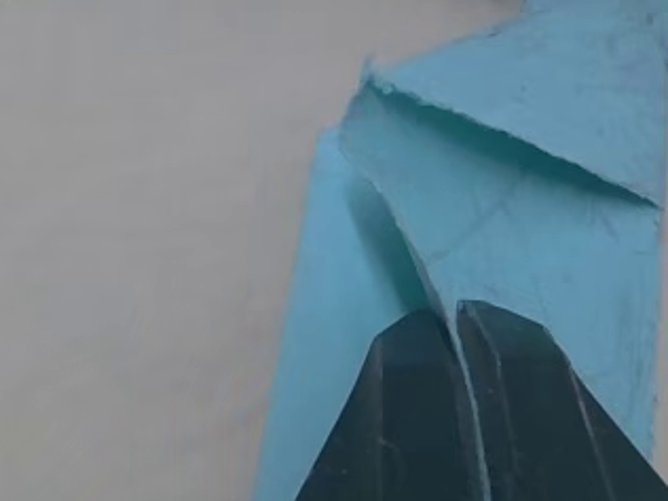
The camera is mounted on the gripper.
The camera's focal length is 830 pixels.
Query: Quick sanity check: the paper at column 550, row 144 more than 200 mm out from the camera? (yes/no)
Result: no
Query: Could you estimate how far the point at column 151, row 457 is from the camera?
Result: around 94 mm
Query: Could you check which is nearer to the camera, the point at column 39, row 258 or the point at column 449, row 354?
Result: the point at column 449, row 354
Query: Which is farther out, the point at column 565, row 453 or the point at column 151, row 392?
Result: the point at column 151, row 392
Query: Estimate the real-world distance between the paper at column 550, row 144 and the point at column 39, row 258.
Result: around 70 mm
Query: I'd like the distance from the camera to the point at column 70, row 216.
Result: around 105 mm
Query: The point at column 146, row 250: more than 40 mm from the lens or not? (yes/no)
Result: yes
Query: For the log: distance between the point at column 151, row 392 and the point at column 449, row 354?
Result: around 37 mm
